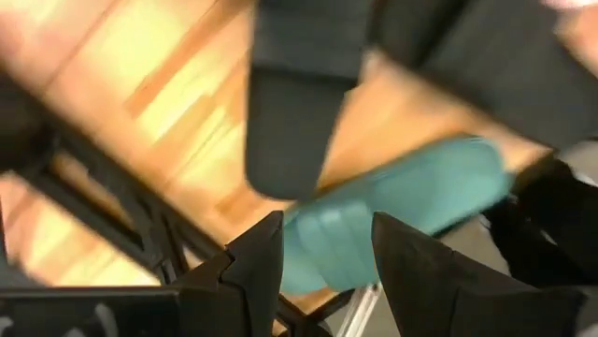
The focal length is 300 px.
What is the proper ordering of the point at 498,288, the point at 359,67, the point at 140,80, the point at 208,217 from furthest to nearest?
the point at 208,217 → the point at 140,80 → the point at 359,67 → the point at 498,288

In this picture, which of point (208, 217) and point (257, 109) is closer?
point (257, 109)

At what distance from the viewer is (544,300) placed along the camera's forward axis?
4.0 centimetres

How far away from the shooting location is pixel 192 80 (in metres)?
0.279

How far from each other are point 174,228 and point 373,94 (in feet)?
0.796

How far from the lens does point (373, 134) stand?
12.11 inches

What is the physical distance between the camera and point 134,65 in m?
0.271

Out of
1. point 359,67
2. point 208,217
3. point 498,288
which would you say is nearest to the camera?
point 498,288

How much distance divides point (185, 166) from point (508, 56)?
301 mm

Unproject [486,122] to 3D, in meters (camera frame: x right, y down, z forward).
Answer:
(0.186, -0.050, 0.303)

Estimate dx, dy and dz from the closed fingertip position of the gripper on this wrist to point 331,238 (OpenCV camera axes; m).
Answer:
(0.018, 0.045, 0.182)

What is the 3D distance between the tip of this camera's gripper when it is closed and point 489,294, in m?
0.062

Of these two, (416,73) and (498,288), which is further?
(416,73)

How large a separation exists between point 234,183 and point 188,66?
0.123 m

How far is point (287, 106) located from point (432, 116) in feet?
0.486

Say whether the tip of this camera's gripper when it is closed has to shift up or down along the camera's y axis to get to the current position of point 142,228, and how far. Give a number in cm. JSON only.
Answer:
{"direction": "down", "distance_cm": 3.6}

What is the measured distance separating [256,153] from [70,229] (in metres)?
0.230

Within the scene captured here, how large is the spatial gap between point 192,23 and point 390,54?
0.566 feet

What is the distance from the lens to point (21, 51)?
26.3cm

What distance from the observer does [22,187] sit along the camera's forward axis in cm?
30.5

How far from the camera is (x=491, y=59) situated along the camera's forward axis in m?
0.229

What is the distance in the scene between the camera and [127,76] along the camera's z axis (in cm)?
27.4

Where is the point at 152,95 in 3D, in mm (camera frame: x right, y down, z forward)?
(-140, -72, 282)

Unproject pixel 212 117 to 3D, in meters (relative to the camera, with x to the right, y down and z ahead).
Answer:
(-0.086, -0.052, 0.293)

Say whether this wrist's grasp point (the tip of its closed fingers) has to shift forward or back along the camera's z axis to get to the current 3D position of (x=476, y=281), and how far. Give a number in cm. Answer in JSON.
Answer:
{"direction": "back", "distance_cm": 5.0}

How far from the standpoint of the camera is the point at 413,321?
0.076 metres
